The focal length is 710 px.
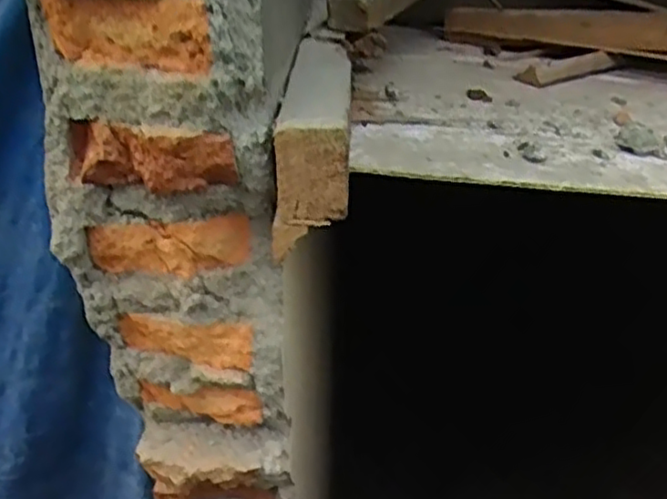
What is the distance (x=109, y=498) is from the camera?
1.13 metres

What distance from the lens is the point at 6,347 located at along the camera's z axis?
38.43 inches

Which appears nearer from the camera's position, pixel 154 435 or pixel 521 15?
pixel 154 435

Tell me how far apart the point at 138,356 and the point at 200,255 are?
0.11 m

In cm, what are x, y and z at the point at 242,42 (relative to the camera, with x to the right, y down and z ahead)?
(-4.8, -10.9, 37.5)

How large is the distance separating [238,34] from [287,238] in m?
0.12

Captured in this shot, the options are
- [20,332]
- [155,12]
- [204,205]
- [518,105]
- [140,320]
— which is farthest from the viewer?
[20,332]

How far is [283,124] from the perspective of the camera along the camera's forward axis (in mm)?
400

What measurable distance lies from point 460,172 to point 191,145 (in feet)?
0.64

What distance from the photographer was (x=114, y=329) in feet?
1.66

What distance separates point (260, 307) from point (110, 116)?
0.532ft

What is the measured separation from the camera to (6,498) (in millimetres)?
1139

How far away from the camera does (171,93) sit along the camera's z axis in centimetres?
39.3

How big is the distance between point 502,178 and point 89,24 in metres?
0.28

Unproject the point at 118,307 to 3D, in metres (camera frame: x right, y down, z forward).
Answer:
(-0.146, 0.039, 0.486)

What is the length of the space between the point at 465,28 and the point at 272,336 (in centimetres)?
51.6

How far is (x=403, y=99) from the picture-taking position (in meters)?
0.63

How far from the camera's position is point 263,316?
1.615 ft

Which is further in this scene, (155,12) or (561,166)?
(561,166)

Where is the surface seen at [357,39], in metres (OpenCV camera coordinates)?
(0.020, -0.178, 0.605)

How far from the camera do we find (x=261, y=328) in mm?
491

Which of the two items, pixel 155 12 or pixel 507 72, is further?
pixel 507 72

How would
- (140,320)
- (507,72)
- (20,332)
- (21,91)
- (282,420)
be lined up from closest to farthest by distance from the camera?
(140,320) → (282,420) → (507,72) → (21,91) → (20,332)
